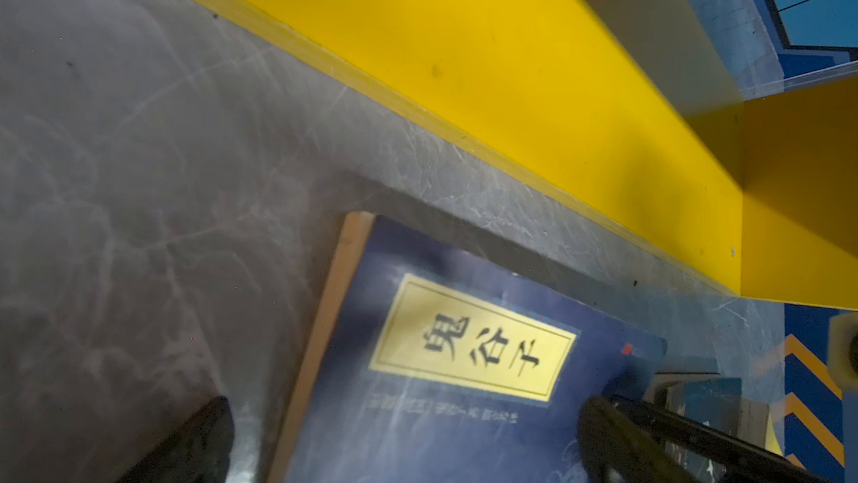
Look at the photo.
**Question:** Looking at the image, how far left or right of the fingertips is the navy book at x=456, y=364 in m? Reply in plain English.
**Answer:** 0.018 m to the right to line up with the navy book at x=456, y=364.

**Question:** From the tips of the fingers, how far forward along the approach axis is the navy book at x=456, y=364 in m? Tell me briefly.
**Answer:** Approx. 0.024 m.

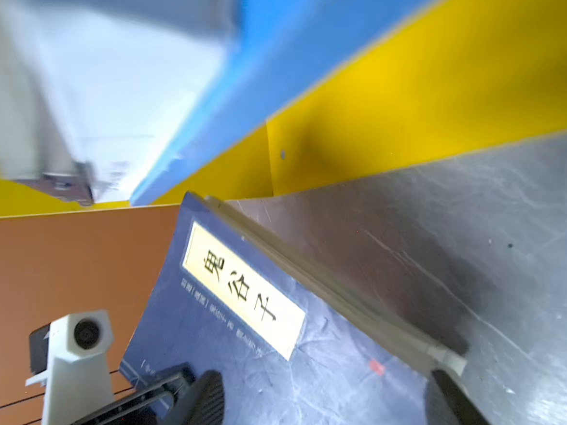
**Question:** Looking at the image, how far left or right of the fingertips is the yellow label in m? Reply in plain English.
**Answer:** 0.054 m to the left to line up with the yellow label.

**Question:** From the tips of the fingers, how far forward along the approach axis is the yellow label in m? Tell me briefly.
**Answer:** Approx. 0.093 m.

